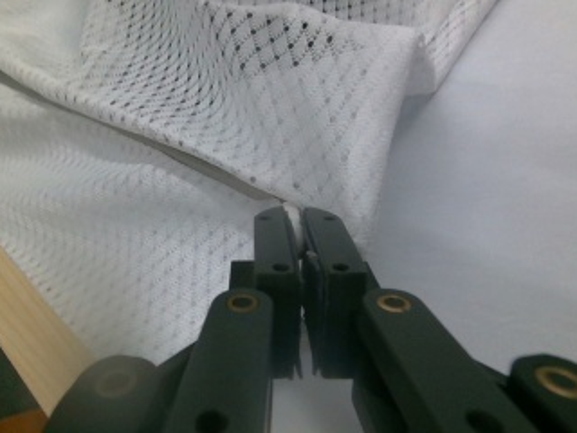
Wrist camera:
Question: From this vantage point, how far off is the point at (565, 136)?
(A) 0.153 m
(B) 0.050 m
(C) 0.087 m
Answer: (A)

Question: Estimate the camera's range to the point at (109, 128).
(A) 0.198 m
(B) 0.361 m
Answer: (A)

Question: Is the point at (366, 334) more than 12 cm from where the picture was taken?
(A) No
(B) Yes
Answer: (A)

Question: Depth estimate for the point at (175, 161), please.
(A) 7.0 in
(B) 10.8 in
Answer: (A)

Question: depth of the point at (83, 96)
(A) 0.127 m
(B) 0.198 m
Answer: (B)

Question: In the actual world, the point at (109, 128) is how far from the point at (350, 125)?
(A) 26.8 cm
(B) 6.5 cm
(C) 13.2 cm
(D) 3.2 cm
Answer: (C)

